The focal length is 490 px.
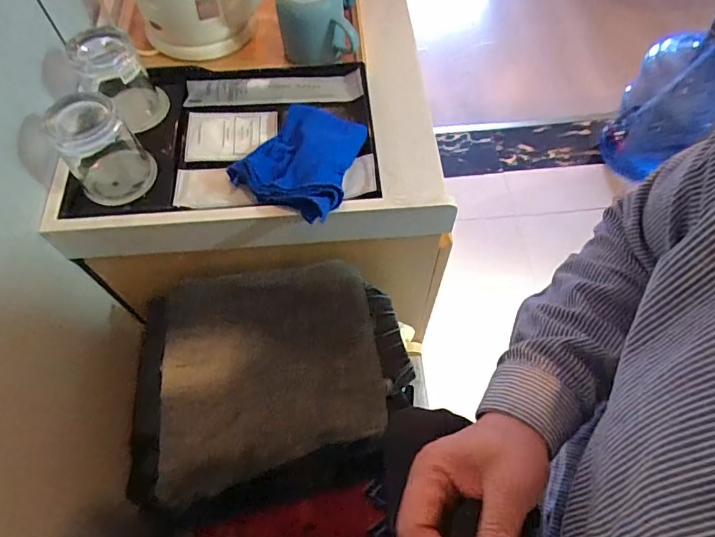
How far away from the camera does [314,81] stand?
22.39 inches

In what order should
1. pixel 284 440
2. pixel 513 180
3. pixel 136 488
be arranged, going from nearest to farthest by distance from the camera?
pixel 284 440, pixel 136 488, pixel 513 180

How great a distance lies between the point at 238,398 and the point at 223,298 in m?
0.110

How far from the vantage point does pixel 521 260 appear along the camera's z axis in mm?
1377

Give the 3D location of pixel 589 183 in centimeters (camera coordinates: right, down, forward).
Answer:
(63.4, -23.1, 133.7)

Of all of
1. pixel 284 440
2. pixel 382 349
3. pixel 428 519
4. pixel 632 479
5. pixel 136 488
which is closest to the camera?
pixel 428 519

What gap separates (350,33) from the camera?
0.570 m

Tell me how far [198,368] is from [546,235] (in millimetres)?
1093

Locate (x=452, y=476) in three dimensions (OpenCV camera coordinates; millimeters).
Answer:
(51, 112, 263)

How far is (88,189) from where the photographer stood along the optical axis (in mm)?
501

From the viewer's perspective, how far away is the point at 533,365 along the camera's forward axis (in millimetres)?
307

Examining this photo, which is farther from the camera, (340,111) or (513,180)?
(513,180)

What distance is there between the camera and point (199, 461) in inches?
18.11

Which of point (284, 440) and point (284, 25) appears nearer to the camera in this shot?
point (284, 440)

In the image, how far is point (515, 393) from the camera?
0.318 m

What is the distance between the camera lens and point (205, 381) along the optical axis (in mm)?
504

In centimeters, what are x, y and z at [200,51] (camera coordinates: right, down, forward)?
(-19.2, -26.6, 60.0)

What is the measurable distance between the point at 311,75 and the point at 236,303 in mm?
277

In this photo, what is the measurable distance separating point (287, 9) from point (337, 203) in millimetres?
272

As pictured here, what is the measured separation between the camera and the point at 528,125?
143.0cm

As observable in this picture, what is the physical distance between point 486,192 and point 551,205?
0.567 ft

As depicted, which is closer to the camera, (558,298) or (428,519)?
(428,519)

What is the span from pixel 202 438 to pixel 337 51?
461 mm
